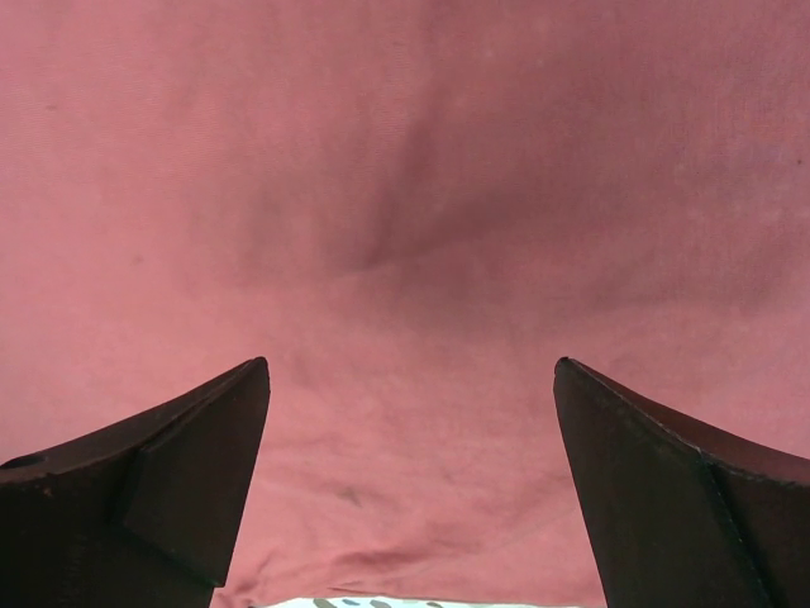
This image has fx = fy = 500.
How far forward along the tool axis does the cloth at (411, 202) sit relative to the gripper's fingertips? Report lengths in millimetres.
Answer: 41
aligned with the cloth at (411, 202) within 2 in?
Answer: Yes.
